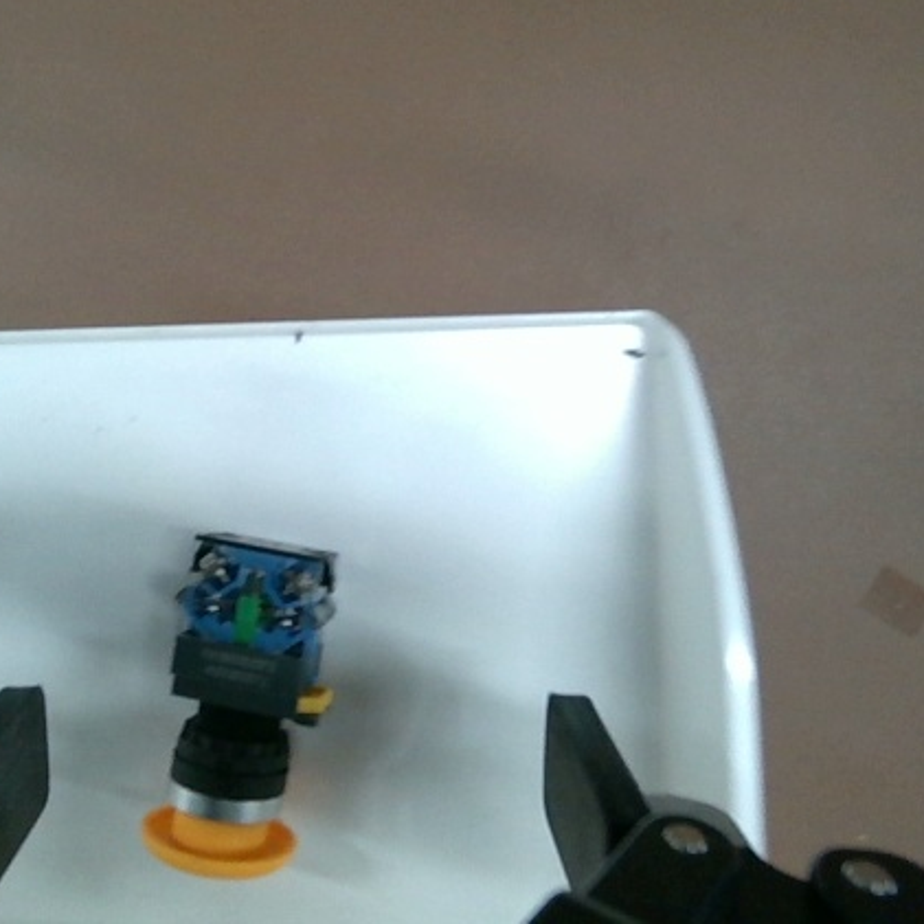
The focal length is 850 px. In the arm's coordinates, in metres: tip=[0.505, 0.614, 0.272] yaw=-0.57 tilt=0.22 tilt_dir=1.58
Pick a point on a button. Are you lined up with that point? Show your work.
Button: pixel (240, 701)
Spot straight below the gripper: (348, 635)
Error right in the image ≈ -0.023 m
Error up in the image ≈ -0.010 m
Image right, in the arm's axes = (cos(yaw), sin(yaw)) = (cos(-0.57), sin(-0.57)) = (0.842, -0.540)
Image up, in the arm's axes = (-sin(yaw), cos(yaw)) = (0.540, 0.842)
Move = error right · image right + error up · image up = -0.023 · (0.842, -0.540) + (-0.010) · (0.540, 0.842) = (-0.025, 0.004) m
New position = tip + move = (0.505, 0.614) + (-0.025, 0.004) = (0.480, 0.618) m
Length of the move = √((-0.025)² + 0.004²) = 0.025 m
Lined up (within 0.02 m)? 0.025 ≥ 0.02, so no
